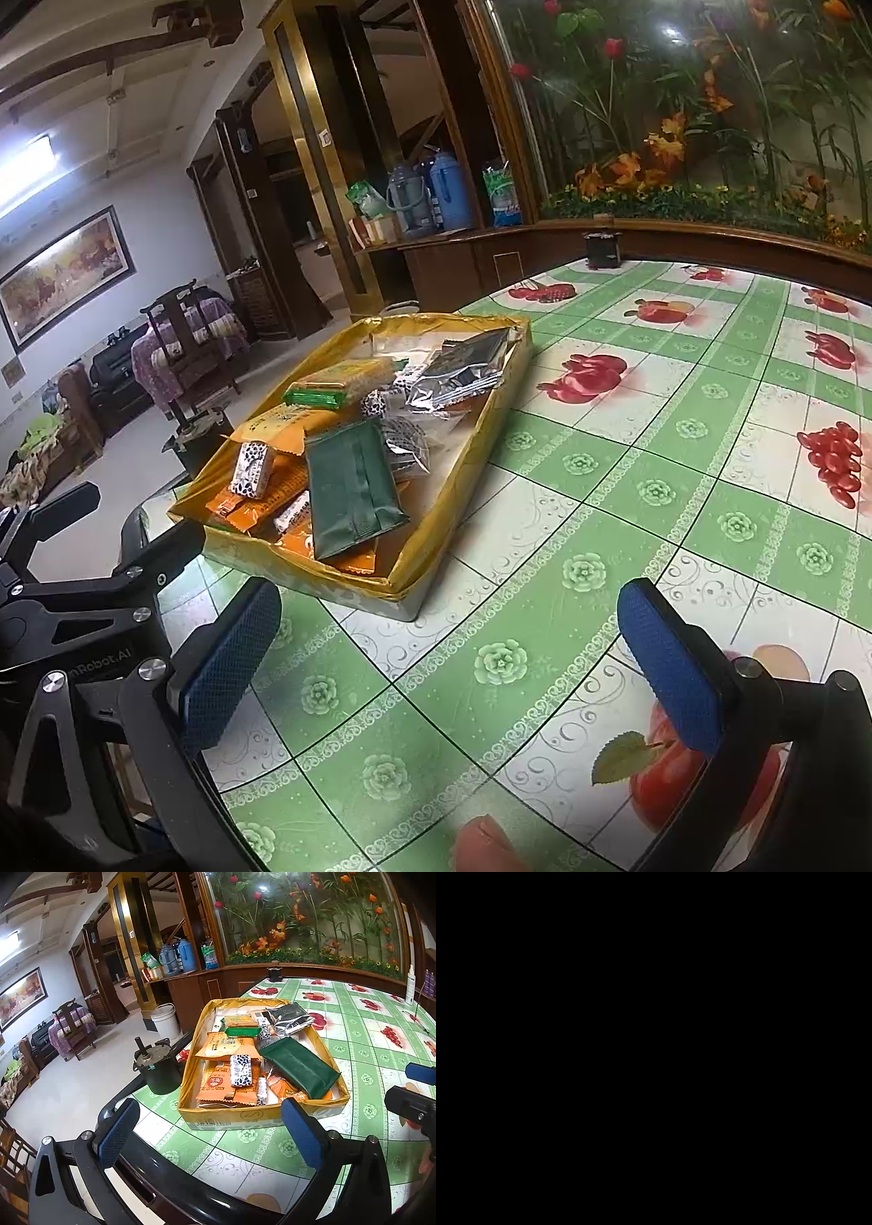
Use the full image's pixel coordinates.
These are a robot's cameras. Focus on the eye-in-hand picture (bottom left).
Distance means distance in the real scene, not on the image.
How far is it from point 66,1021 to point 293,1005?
10.062ft

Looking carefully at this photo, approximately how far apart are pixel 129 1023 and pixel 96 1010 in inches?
53.60

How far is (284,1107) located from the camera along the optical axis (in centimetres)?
10.1

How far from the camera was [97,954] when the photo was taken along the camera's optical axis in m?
2.573

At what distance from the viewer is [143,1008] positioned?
2.271 meters

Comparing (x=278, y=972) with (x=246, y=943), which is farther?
(x=246, y=943)

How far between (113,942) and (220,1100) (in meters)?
5.303

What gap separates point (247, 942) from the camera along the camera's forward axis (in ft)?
4.093

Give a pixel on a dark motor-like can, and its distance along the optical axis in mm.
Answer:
(158, 1070), 214 mm

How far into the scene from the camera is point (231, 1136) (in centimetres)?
16.5

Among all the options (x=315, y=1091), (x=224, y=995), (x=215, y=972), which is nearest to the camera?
(x=315, y=1091)

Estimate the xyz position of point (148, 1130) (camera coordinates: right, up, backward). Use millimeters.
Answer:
(-78, -103, -187)

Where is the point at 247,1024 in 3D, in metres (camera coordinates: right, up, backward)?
(0.053, 0.037, -0.232)

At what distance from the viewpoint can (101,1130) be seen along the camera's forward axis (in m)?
0.066

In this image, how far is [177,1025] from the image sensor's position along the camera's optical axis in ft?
6.678

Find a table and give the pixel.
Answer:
(367, 1040)

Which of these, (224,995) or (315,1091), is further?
(224,995)

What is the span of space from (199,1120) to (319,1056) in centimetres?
19.1

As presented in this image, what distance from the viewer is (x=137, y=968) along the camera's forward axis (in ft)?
6.148
